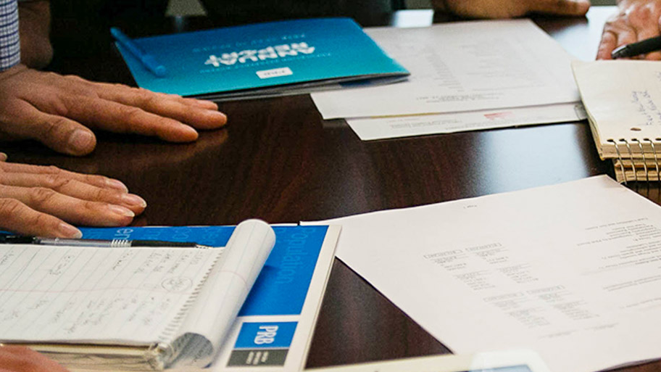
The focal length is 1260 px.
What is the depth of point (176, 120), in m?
0.927
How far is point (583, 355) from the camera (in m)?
0.618
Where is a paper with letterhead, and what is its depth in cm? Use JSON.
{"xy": [554, 273], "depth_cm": 69.7}
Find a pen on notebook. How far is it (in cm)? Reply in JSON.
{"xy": [98, 241], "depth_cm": 72.3}
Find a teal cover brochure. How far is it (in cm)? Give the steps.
Position in the image: (262, 59)
Endpoints: (128, 65), (401, 65)
Span in the image = 401 - 128 = 273 px
True span ≈ 23.3 cm
Depth = focal length * true span / span in the image = 1260 * 23.3 / 273 = 107.5 cm
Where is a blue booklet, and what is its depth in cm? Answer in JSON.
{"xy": [265, 306], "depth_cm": 66.4}
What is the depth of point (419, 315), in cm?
65.8
